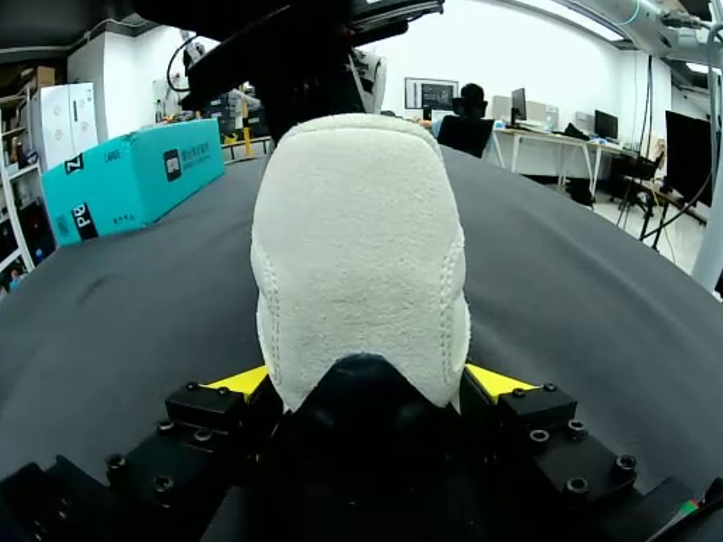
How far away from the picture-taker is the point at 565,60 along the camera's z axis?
2.483m

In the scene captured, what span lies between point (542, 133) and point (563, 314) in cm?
340.5

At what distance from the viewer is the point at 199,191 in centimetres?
55.1

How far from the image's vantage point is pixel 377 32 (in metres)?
0.103

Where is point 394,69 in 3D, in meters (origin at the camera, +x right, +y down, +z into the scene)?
(0.333, -2.146, 2.614)

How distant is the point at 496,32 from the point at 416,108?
1528 mm

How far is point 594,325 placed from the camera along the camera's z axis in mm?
151

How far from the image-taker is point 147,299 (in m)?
0.211

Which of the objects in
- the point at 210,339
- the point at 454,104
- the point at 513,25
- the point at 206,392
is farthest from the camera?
the point at 513,25

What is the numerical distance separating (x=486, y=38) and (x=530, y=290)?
3759 millimetres

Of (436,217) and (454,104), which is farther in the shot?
(454,104)

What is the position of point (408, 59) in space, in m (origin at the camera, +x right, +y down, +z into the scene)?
(0.485, -2.268, 2.562)

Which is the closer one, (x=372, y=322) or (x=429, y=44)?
(x=372, y=322)

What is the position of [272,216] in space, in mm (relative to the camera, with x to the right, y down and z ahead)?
(-23, -14, 73)

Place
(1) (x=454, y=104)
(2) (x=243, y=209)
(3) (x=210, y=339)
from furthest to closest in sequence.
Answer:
(1) (x=454, y=104) > (2) (x=243, y=209) > (3) (x=210, y=339)

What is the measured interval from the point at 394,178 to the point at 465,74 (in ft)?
11.768

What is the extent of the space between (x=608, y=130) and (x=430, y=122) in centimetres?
292.8

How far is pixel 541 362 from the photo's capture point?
0.447 feet

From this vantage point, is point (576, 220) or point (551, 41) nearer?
point (576, 220)

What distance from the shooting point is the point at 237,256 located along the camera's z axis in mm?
269

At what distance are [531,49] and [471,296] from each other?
4118 millimetres

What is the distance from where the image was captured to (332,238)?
0.230 ft

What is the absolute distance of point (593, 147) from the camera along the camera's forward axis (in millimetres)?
2686
